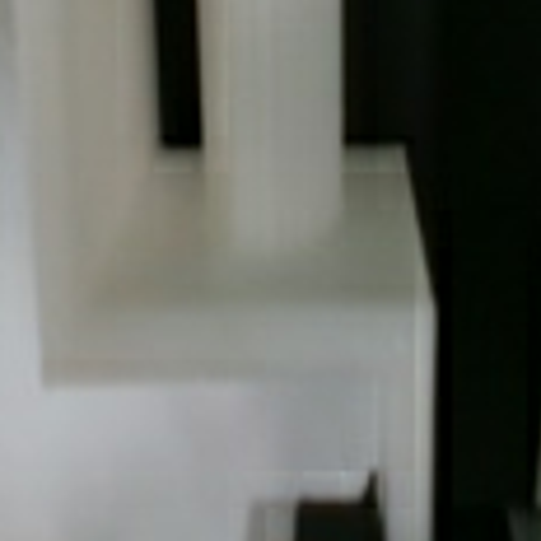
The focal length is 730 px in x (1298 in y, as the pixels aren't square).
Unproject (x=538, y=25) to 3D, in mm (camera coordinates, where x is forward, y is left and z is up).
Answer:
(89, -34, 17)

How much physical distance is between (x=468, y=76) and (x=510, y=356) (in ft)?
0.07

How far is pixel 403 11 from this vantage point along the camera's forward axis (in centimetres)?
9.0

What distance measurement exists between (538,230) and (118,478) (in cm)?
6.5

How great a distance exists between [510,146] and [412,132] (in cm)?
1.3

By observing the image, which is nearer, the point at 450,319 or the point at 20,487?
the point at 450,319

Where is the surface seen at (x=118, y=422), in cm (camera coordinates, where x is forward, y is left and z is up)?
(11.5, 2.2, -1.3)

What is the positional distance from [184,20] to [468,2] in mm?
39

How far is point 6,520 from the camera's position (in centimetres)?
12.0

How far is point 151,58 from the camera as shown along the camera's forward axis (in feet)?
0.34

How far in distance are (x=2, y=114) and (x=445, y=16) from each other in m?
0.06

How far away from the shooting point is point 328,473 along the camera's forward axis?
0.370 feet

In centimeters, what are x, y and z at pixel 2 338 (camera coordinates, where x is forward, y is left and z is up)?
(11.4, 3.9, -0.5)

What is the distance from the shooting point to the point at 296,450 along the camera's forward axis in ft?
0.37

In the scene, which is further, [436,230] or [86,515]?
[86,515]

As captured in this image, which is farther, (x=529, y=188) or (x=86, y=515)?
(x=86, y=515)

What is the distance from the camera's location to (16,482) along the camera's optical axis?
4.67 inches

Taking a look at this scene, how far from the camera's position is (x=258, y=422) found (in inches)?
4.44

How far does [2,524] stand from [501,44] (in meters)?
0.09

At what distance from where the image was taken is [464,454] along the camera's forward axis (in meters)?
0.10

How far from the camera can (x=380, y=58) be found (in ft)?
0.30
